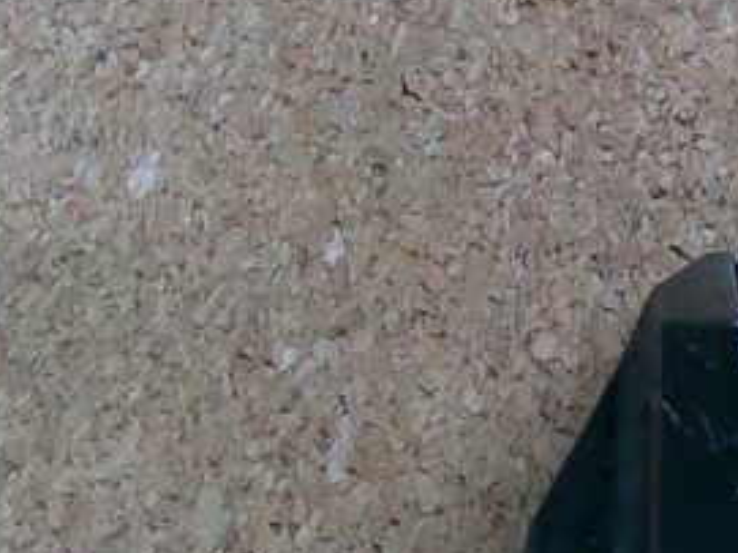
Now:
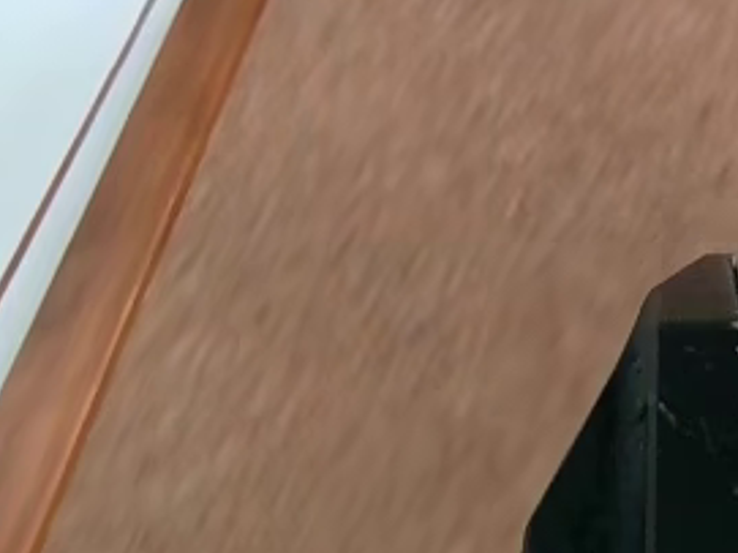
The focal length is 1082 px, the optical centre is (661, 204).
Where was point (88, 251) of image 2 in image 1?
out of view
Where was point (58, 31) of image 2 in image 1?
out of view
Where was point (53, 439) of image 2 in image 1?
out of view
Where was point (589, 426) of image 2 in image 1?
on the gripper
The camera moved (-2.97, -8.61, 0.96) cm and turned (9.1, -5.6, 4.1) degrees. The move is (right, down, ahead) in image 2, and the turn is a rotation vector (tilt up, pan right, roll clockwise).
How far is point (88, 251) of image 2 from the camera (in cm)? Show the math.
In image 1: out of view, so can't triangulate
Estimated depth ≈ 19.1 cm
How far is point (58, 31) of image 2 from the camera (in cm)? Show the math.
In image 1: out of view, so can't triangulate
Estimated depth ≈ 24.8 cm
